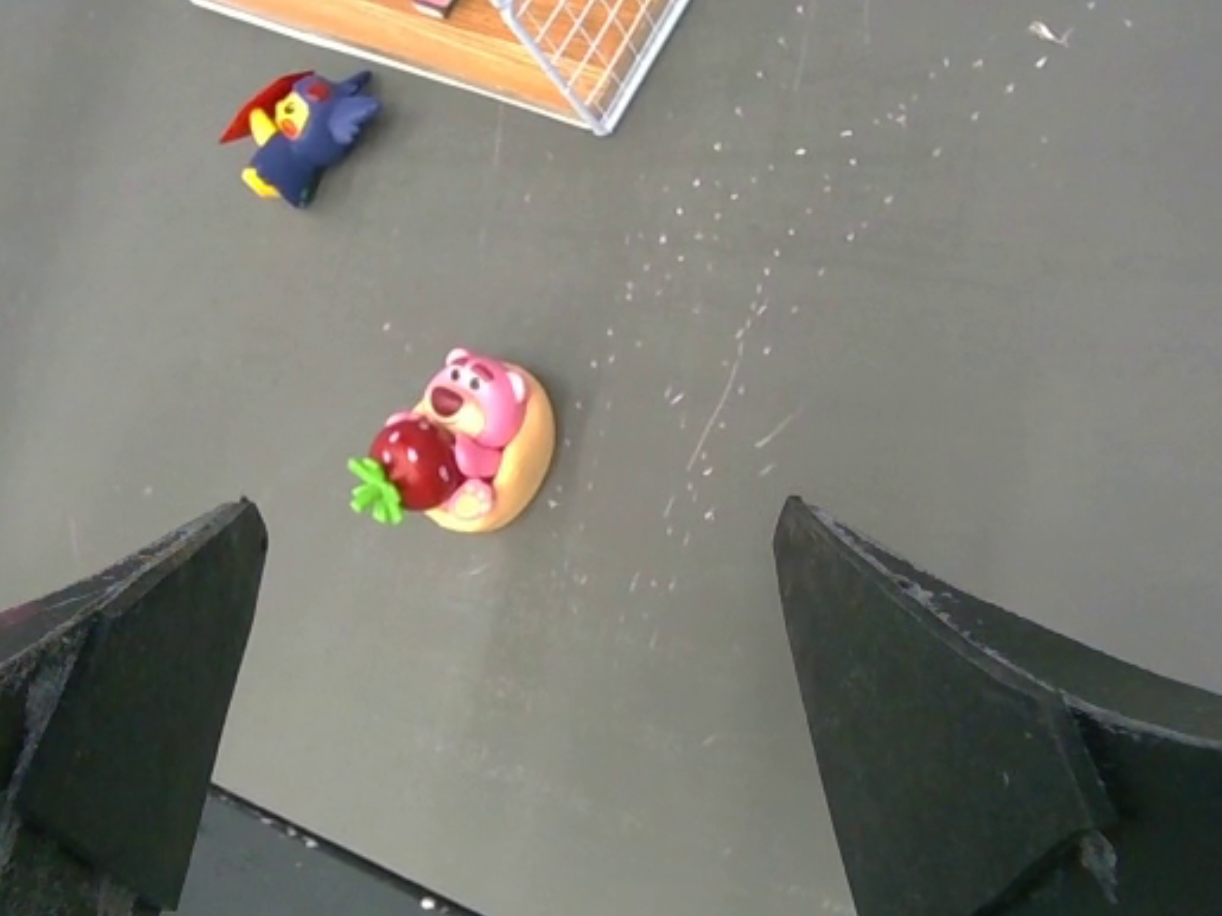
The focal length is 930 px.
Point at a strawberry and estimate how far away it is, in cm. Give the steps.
Location: (411, 473)
Edge pixels: (370, 507), (445, 432)
Size in the image = sqrt((445 - 370)^2 + (507 - 432)^2) = 106 px
True size: about 3.4 cm
Distance = focal length * true size / size in the image = 930 * 3.4 / 106 = 29.8 cm
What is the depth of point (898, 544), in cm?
27.0
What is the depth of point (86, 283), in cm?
49.4
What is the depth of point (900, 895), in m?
0.10
